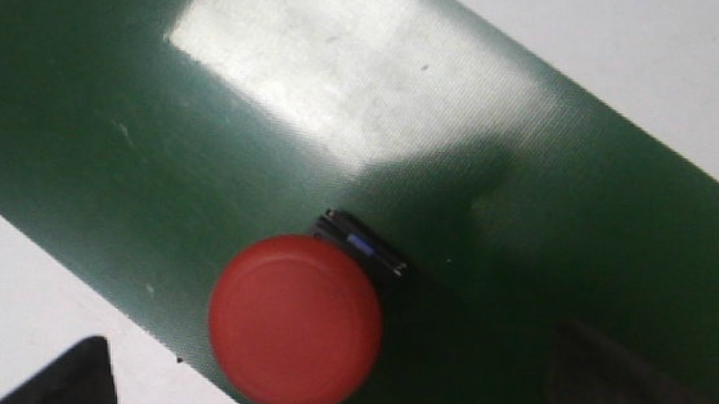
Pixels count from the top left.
Alignment to the red button seen at (295, 306), two components please: lateral and vertical. Roughly is fine.
1 cm left and 1 cm up, roughly.

